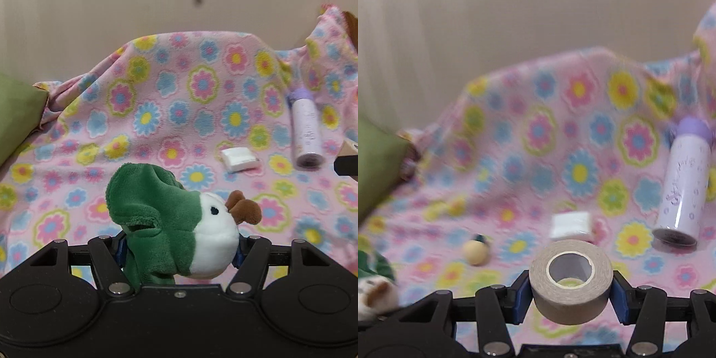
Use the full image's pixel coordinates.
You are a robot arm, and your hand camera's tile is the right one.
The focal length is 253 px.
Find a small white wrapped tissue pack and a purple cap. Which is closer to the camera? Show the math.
Small white wrapped tissue pack: at (571, 225), depth ≈ 36.5 cm
Purple cap: at (693, 128), depth ≈ 32.8 cm
Compare the depths: 32.8 < 36.5
Closer: purple cap
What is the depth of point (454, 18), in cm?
36.4
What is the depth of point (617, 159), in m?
0.385
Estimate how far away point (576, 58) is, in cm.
35.3
